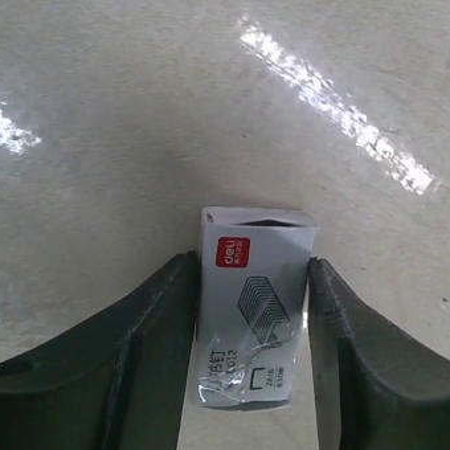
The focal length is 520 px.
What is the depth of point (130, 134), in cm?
13.7
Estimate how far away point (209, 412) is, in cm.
16.5
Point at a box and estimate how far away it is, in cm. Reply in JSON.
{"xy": [254, 249], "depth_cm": 13.5}
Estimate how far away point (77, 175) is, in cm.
13.7
